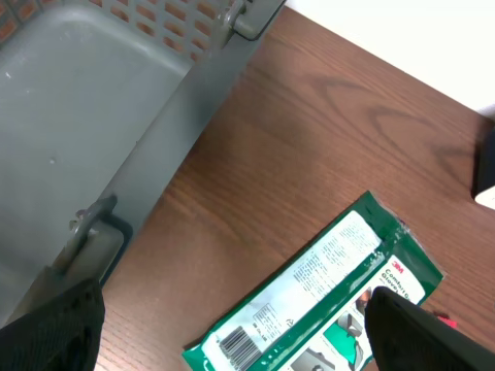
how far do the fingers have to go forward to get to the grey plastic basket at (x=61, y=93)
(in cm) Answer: In the gripper's forward direction, the gap from the tips to the grey plastic basket at (x=61, y=93) measures 31.8 cm.
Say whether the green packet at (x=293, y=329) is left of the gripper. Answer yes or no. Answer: no
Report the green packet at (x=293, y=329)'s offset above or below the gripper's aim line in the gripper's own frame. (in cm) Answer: In the tool frame, the vertical correction needed to align with the green packet at (x=293, y=329) is 22.3 cm down.
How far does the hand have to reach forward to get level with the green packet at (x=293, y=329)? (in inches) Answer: For the fingertips to be even with the green packet at (x=293, y=329), the arm must advance 7.2 in.
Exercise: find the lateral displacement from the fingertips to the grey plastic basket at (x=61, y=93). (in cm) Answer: Seen from the wrist camera, the grey plastic basket at (x=61, y=93) is offset from the fingertips by 19.4 cm left.
